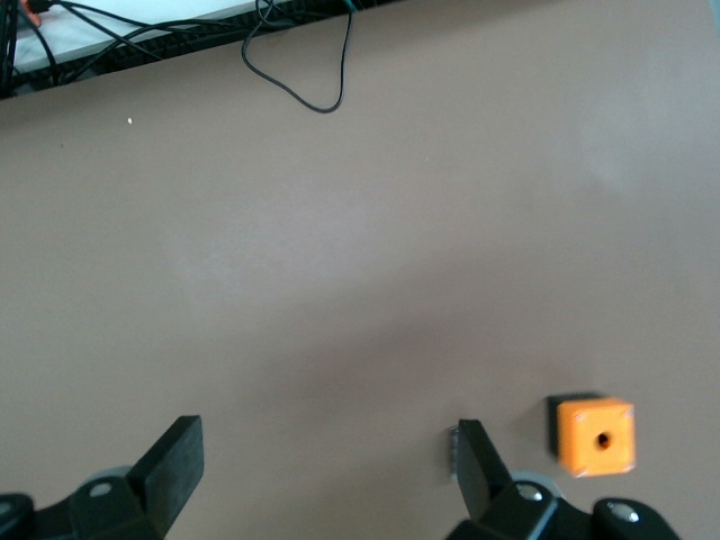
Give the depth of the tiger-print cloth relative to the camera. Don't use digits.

no tiger-print cloth in view

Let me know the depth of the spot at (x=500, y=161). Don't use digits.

fifty-five centimetres

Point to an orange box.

(x=595, y=435)

